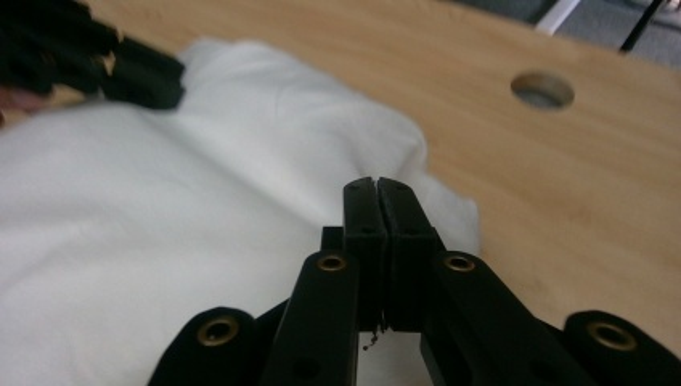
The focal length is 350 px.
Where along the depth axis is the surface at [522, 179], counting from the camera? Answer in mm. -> In this image, the depth of the surface at [522, 179] is roughly 240 mm.
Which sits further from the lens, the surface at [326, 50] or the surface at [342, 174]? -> Of the two, the surface at [342, 174] and the surface at [326, 50], the farther is the surface at [326, 50].
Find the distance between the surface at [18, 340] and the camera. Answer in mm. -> The depth of the surface at [18, 340] is 167 mm.
